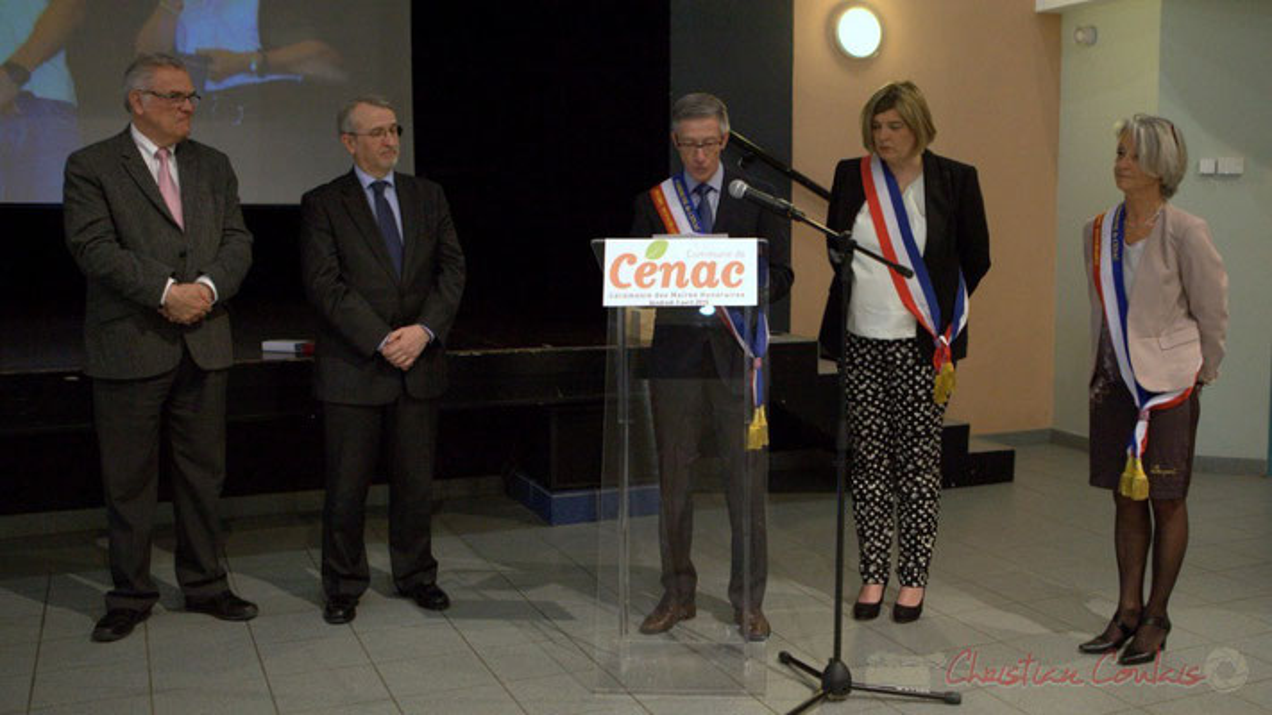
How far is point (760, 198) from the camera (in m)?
3.010
